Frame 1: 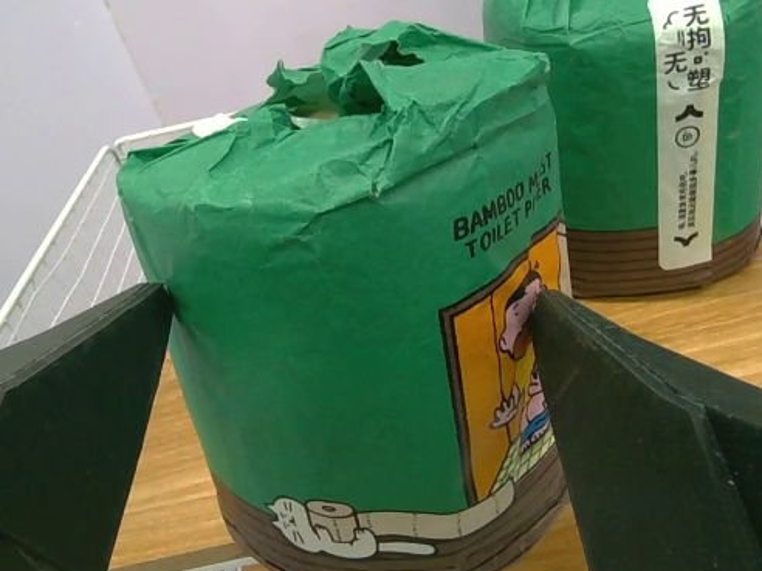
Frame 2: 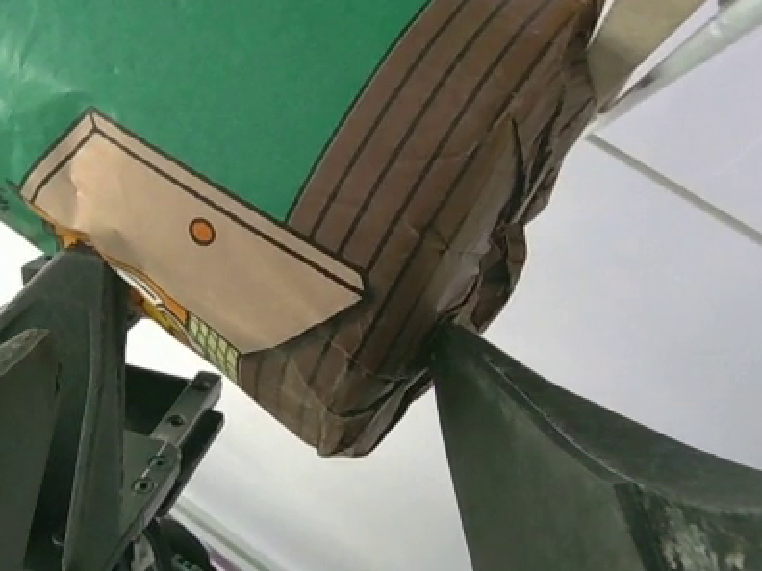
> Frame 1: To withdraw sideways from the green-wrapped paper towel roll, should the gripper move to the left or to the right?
left
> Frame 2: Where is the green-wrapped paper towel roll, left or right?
left
